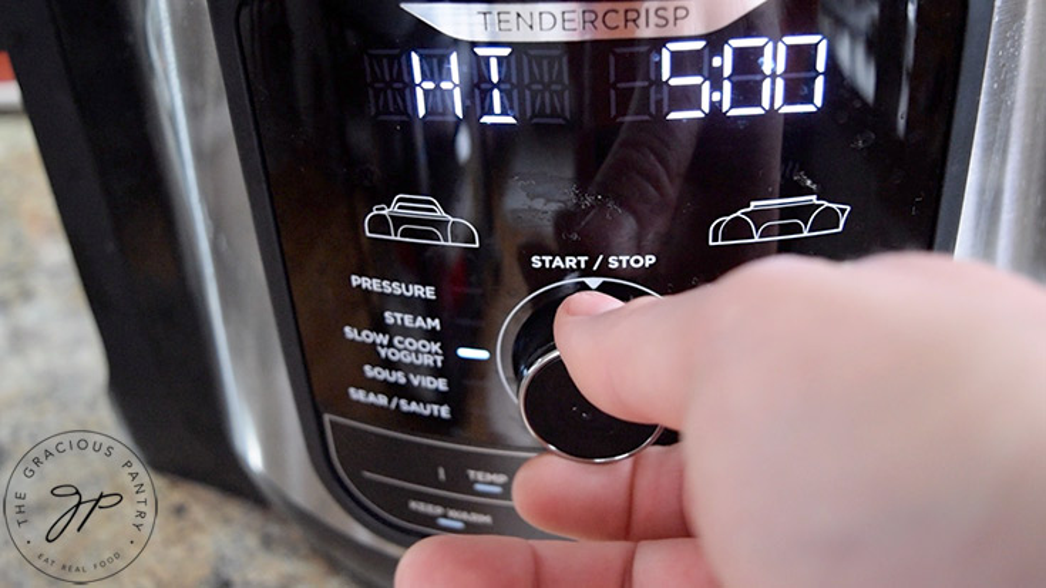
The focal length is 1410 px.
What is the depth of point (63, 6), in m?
0.39
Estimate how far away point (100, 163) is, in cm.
41.1
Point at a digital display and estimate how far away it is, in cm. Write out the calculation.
Position in the image: (625, 81)
Edge pixels: (369, 86), (826, 69)
Apparent size = sqrt((826 - 369)^2 + (86 - 69)^2) = 457 px
True size ≈ 10.7 cm
Distance from the camera = focal length * true size / apparent size = 1410 * 10.7 / 457 = 33.0 cm
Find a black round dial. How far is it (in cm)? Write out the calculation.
Position in the image: (557, 385)
Edge pixels: (531, 295), (594, 460)
Apparent size = sqrt((594 - 531)^2 + (460 - 295)^2) = 177 px
True size ≈ 4.7 cm
Distance from the camera = focal length * true size / apparent size = 1410 * 4.7 / 177 = 37.4 cm
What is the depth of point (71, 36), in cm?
39.1
